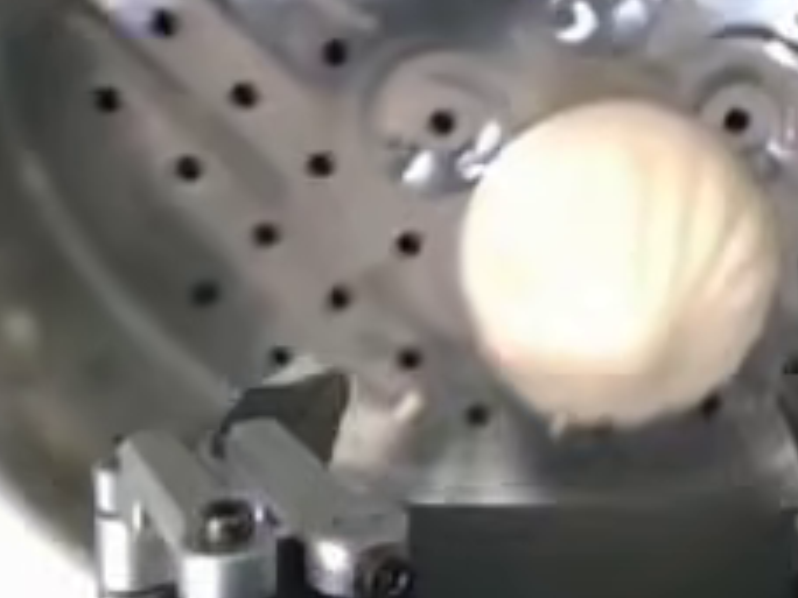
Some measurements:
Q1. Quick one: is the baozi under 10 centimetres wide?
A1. Yep

